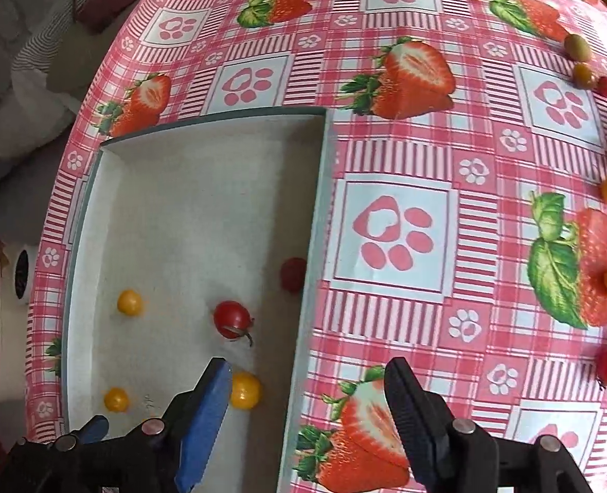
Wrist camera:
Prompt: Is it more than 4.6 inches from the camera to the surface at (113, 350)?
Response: Yes.

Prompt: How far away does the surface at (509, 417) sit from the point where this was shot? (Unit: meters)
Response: 0.136 meters.

